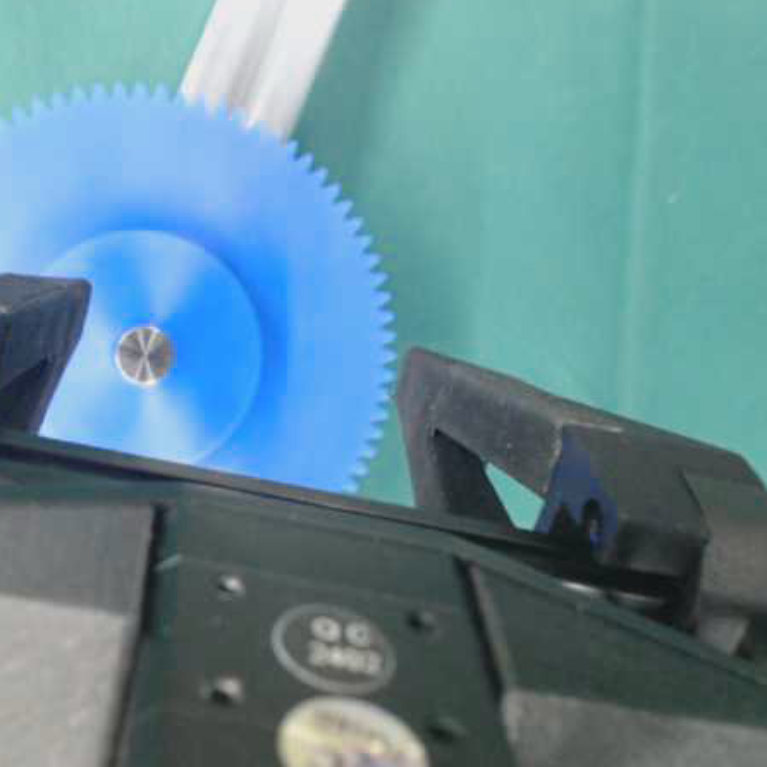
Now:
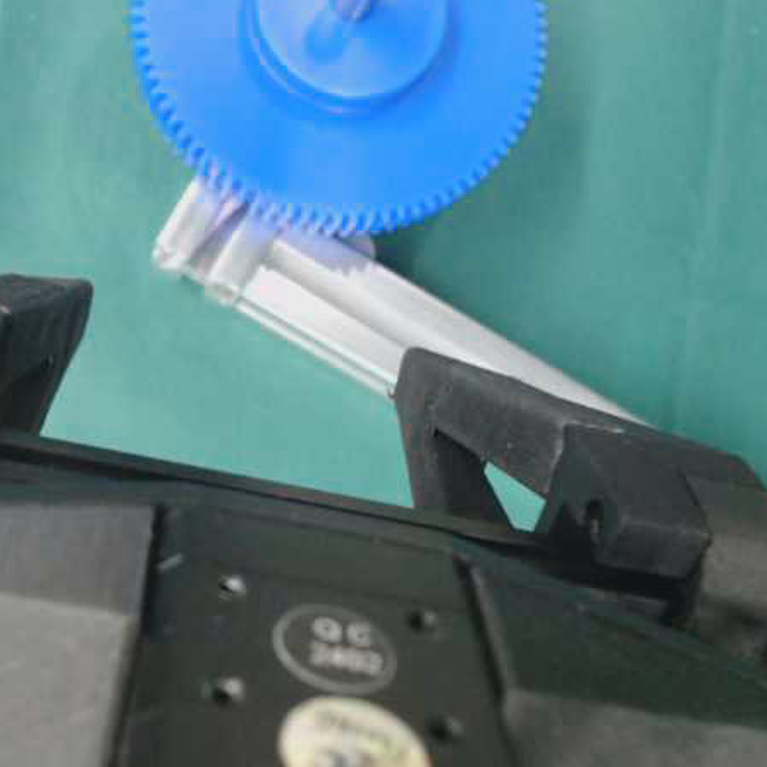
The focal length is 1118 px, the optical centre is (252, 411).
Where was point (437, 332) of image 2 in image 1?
hidden
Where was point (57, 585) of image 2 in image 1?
moved
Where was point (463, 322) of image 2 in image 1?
hidden
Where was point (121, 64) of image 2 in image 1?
out of view
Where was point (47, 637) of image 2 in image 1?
moved
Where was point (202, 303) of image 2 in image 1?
hidden
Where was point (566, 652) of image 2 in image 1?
on the gripper
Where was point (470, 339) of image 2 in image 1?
hidden
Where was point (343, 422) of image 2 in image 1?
hidden
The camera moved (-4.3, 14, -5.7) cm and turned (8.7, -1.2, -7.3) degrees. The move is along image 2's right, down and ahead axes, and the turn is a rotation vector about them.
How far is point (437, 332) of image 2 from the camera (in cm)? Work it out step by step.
Same point in image 1: hidden, so can't triangulate
Depth by eye ~ 33.3 cm
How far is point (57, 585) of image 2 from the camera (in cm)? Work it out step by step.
Same point in image 1: it moved, so can't triangulate
Depth by eye ~ 9.1 cm
